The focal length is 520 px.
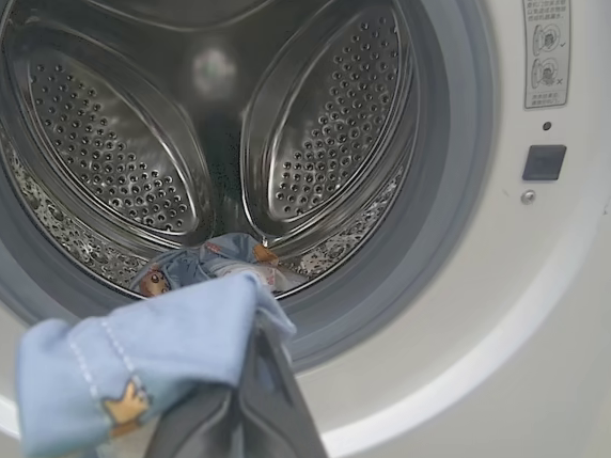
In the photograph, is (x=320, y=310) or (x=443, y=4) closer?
(x=443, y=4)

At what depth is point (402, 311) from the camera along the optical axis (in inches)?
14.90

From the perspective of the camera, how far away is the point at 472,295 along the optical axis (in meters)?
0.381

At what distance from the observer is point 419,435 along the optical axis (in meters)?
0.405

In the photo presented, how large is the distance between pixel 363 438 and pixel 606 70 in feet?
0.944

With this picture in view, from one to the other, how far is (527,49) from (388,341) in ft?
0.669

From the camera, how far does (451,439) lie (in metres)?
0.413

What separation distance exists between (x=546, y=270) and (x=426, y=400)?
0.411 ft

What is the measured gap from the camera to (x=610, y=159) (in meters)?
0.343

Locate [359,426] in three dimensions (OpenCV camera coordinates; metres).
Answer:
(0.041, 0.153, 0.409)

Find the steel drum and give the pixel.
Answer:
[202, 69]

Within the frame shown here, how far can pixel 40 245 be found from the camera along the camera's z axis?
36.3cm

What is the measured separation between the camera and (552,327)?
0.382 metres

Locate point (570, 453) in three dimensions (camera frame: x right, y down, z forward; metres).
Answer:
(0.214, 0.183, 0.447)

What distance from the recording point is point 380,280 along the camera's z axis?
0.377 m

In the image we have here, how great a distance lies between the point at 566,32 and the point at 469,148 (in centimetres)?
7.5
